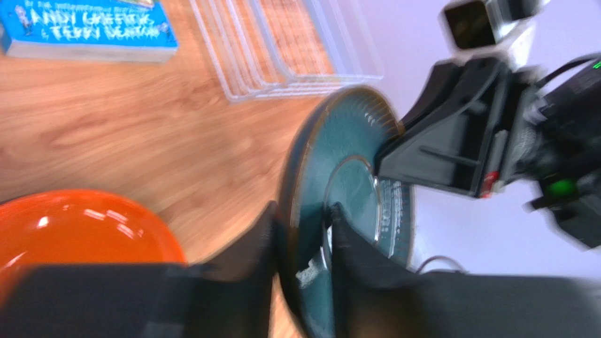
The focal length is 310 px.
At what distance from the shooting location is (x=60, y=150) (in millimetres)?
230

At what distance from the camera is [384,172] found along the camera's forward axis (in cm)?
19.0

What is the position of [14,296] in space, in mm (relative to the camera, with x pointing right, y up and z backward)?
(-31, -13, -33)

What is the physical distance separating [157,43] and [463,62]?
27.2 centimetres

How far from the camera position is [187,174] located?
1.018 ft

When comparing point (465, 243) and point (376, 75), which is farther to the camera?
point (465, 243)

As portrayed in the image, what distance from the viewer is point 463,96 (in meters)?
0.205

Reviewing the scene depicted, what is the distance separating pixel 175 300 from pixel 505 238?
83.2cm

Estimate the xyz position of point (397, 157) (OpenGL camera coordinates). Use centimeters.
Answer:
(5.9, 0.9, -19.3)

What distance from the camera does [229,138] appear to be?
37.0 centimetres

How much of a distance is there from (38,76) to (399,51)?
1.962 ft

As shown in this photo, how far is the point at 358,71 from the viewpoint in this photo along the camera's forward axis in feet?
2.253

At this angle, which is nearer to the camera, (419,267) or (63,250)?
(63,250)

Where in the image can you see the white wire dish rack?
(282, 49)

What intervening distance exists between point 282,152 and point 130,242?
24.7 centimetres

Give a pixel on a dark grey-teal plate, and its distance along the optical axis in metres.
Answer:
(339, 176), 0.155 metres

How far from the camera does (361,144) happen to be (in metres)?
0.173

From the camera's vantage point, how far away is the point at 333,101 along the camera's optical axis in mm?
143

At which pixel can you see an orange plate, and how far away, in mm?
[77, 225], 212 mm

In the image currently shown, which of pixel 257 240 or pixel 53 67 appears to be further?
pixel 53 67
